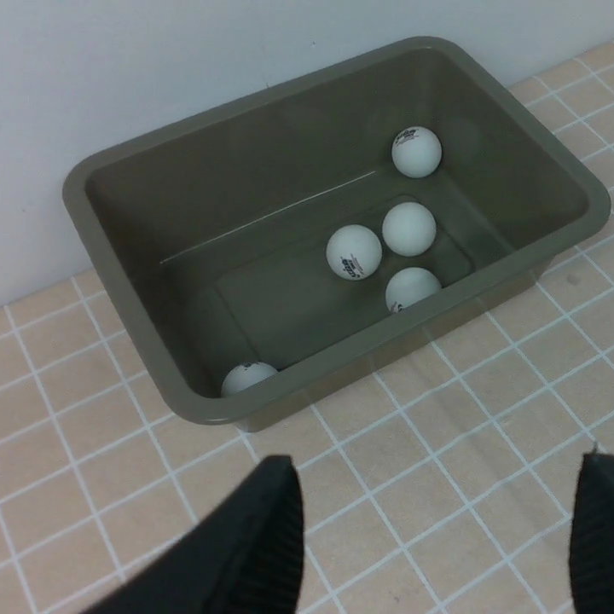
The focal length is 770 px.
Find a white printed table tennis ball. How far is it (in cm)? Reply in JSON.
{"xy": [352, 252], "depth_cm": 54.3}
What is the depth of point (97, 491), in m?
0.474
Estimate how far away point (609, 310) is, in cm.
56.4
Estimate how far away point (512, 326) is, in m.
0.554
